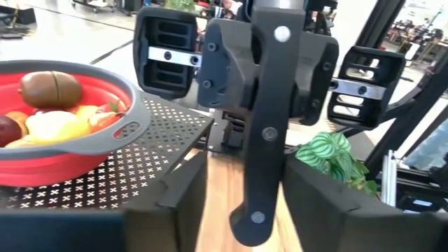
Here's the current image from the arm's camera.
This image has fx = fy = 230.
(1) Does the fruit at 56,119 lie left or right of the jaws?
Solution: Left
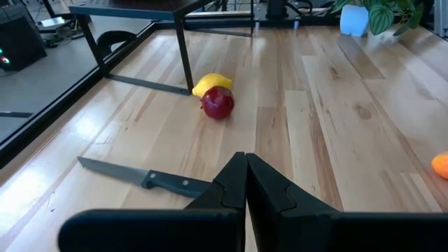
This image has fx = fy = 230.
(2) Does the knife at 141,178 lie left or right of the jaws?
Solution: Left
